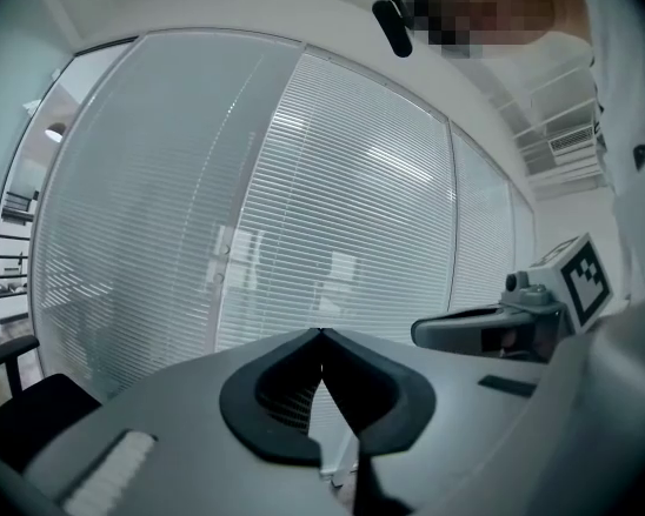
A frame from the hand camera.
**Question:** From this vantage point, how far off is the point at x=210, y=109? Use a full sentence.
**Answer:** From where the picture was taken, the point at x=210, y=109 is about 510 mm away.

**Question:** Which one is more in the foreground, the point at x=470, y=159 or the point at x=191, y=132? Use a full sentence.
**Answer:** Looking at the point at x=470, y=159 and the point at x=191, y=132, what sits nearer the lens is the point at x=191, y=132.

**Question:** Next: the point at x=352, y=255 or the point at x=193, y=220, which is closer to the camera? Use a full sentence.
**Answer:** Comparing how far the point at x=352, y=255 and the point at x=193, y=220 are from the camera, the nearer is the point at x=193, y=220.

